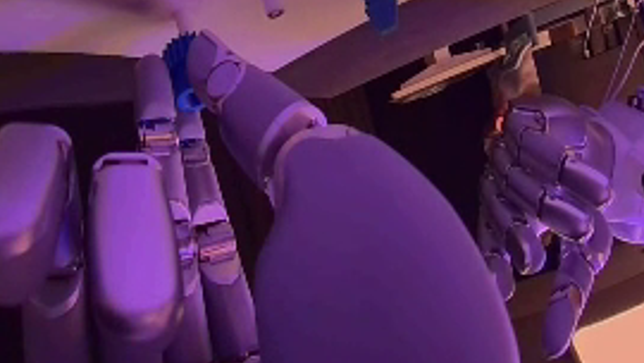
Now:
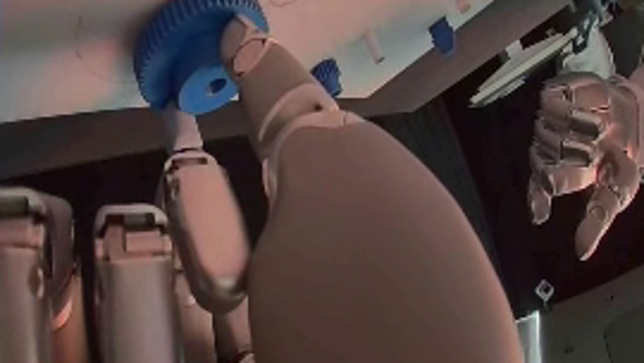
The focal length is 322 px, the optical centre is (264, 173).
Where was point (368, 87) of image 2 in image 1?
[266, 54]
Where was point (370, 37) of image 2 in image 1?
out of view
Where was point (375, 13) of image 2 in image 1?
out of view
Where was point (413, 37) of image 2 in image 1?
out of view
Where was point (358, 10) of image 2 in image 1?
out of view
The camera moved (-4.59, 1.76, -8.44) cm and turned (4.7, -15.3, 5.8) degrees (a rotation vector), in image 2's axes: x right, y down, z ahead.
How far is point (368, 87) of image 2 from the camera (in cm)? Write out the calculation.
Same point in image 1: (266, 54)
Lens distortion: too large to triangulate
Estimated depth ≈ 34.3 cm
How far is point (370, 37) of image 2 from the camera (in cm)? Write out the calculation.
Same point in image 1: out of view, so can't triangulate
Estimated depth ≈ 21.2 cm
